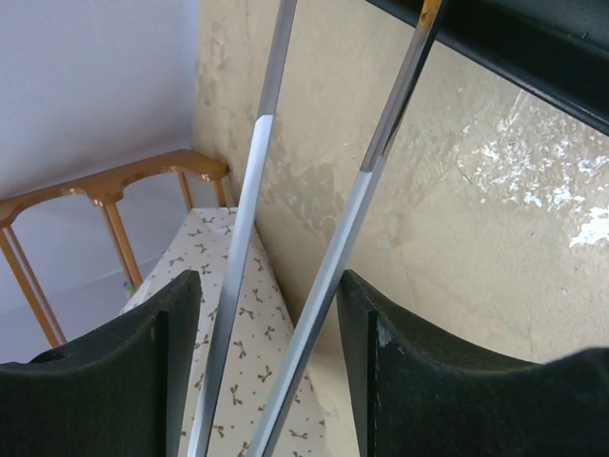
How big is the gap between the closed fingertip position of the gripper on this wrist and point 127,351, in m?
0.078

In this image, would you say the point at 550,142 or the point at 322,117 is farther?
the point at 322,117

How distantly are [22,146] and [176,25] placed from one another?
251 millimetres

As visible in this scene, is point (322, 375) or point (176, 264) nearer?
point (176, 264)

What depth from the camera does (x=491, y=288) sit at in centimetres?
25.7

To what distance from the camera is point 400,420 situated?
0.078 m

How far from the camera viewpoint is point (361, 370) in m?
0.110

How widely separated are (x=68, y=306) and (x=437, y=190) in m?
0.855

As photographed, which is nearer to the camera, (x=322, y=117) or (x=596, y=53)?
(x=596, y=53)

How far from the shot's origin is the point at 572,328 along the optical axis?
0.729 feet

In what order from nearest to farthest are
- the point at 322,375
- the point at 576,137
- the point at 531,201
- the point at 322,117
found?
1. the point at 576,137
2. the point at 531,201
3. the point at 322,117
4. the point at 322,375

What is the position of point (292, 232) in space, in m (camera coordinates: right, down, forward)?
(-0.014, 0.005, 0.455)

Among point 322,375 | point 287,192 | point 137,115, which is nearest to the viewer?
point 287,192

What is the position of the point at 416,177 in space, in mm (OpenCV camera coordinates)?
(72, -33, 275)

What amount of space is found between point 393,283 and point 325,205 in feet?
0.307

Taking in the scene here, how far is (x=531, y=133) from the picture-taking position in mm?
204

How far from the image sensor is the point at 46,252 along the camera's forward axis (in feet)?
2.334

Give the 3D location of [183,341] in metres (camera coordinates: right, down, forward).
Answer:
(-0.035, 0.032, 0.114)

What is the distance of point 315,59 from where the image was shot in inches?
12.53

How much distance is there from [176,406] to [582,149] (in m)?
0.194

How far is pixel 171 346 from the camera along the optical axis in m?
0.101

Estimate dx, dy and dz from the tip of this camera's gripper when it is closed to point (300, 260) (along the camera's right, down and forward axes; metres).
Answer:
(0.007, 0.018, 0.314)

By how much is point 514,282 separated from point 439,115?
0.342ft

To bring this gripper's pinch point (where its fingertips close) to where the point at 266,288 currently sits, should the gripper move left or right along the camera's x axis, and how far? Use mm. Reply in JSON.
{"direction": "left", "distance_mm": 31}

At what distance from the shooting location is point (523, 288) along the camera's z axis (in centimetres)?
23.8

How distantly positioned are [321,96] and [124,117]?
0.353 meters

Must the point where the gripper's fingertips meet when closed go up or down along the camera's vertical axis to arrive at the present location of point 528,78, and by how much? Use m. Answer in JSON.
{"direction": "up", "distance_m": 0.078}
